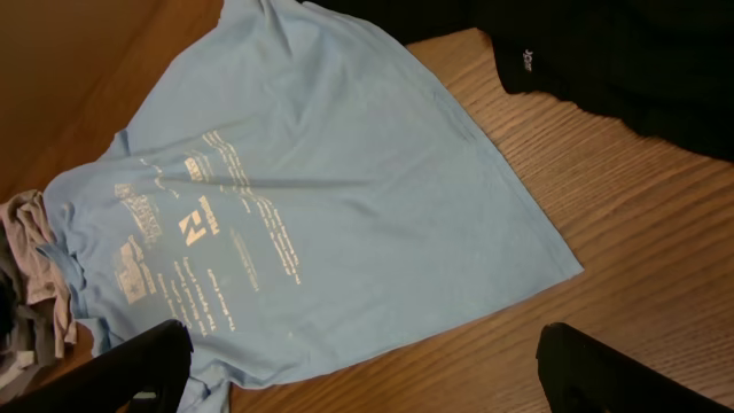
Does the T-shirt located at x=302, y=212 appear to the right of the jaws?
no
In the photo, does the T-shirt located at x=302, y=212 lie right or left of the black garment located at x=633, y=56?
left
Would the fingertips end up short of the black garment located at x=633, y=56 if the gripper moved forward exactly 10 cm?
yes
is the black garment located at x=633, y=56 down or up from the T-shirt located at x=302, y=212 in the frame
up
